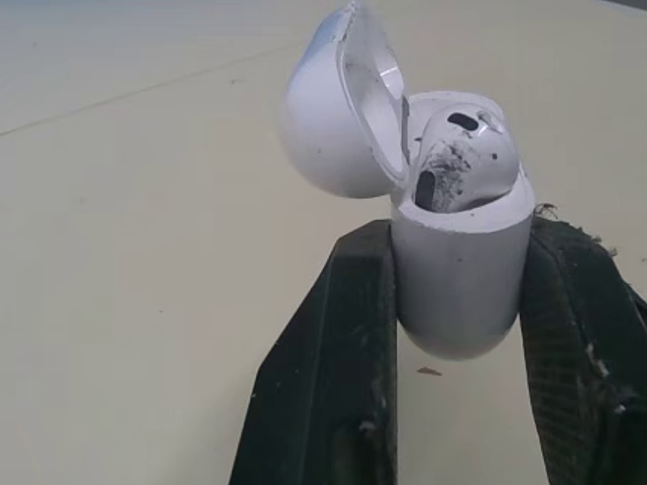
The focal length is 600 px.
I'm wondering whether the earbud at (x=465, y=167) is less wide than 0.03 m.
yes

